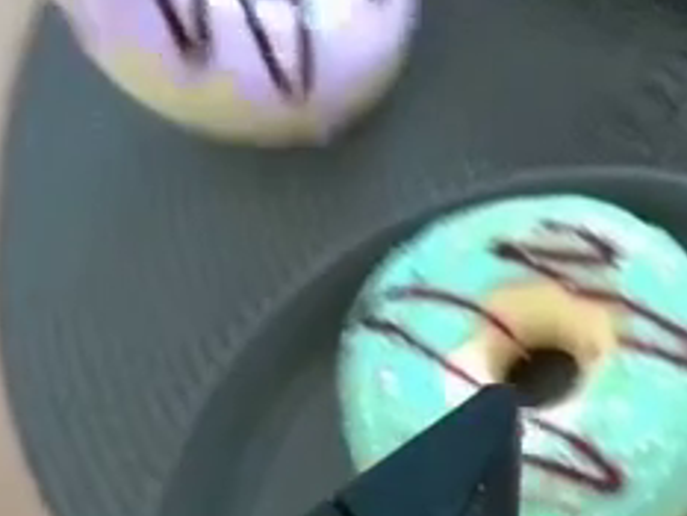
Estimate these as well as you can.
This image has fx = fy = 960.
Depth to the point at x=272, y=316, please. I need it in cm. 24.5 cm
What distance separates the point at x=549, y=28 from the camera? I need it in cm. 25.9 cm
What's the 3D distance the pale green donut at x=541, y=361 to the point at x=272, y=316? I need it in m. 0.073 m
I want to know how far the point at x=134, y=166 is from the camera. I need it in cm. 28.5 cm
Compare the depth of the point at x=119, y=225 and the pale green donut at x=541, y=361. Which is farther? the point at x=119, y=225
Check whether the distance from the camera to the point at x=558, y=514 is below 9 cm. no
